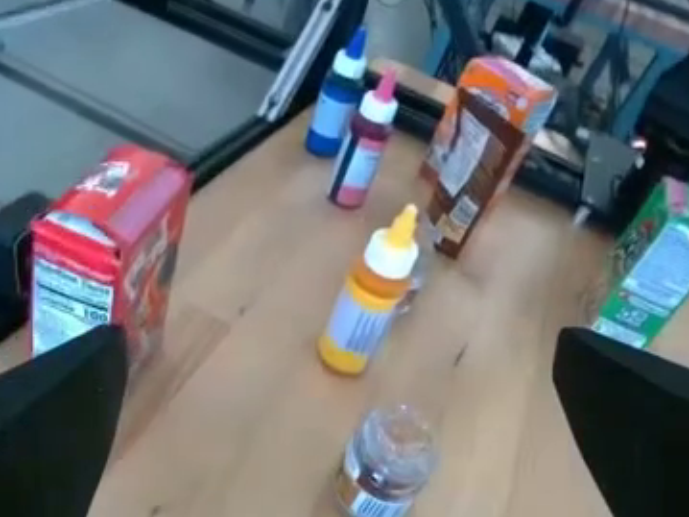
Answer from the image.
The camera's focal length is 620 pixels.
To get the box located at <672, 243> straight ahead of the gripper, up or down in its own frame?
down
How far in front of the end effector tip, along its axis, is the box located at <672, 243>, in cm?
about 28.6 cm
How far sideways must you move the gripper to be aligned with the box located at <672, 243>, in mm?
right by 241 mm
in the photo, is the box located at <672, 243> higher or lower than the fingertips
higher
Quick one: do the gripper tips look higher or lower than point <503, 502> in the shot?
higher
